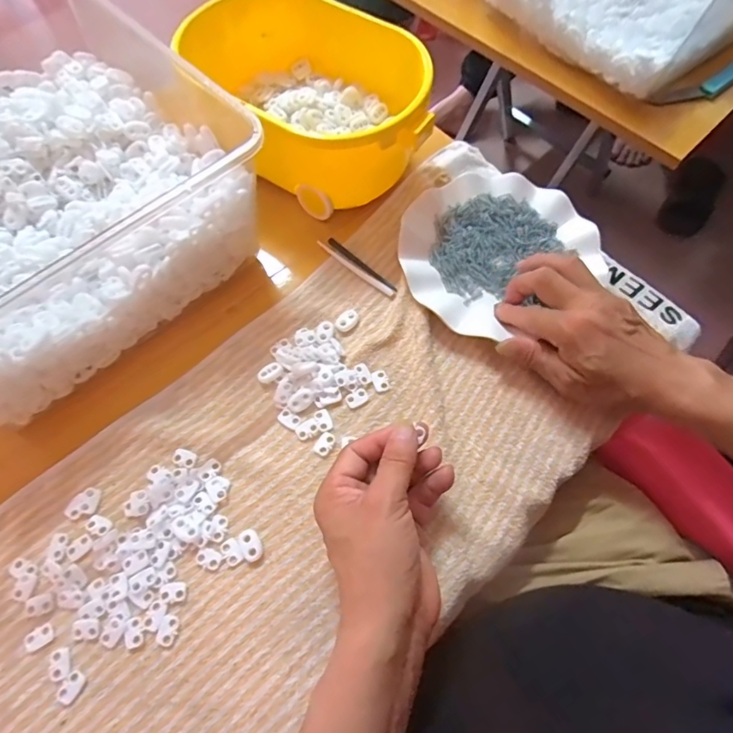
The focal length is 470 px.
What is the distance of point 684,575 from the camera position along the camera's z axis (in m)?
0.372

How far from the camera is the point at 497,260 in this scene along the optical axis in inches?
17.61

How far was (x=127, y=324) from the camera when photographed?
374 mm

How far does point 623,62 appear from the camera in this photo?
52.0cm

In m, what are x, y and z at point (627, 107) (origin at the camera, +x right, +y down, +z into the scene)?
(0.305, -0.303, 0.553)

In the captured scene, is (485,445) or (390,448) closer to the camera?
(390,448)

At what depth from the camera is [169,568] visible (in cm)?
33.7

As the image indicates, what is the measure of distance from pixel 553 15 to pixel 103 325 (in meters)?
0.592

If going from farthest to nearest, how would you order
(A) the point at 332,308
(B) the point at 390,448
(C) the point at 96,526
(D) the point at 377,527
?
(A) the point at 332,308
(C) the point at 96,526
(B) the point at 390,448
(D) the point at 377,527

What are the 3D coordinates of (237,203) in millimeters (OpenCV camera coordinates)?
(-98, -125, 360)

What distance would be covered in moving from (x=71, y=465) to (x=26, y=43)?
1.759 m

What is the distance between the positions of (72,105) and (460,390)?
16.18 inches

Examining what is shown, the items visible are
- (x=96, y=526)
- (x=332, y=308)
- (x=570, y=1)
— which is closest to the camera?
(x=96, y=526)

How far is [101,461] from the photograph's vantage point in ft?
1.232

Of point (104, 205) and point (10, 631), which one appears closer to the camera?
point (10, 631)

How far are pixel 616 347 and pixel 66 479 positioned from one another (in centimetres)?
42.6

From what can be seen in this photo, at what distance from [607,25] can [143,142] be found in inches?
21.04

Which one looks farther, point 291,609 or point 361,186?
point 361,186

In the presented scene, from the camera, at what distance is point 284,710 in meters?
0.308

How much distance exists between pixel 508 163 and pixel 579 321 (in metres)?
1.052

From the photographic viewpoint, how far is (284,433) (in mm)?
381

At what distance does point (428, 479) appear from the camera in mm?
328

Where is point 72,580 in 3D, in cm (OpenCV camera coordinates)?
(-20.6, 15.0, 33.2)
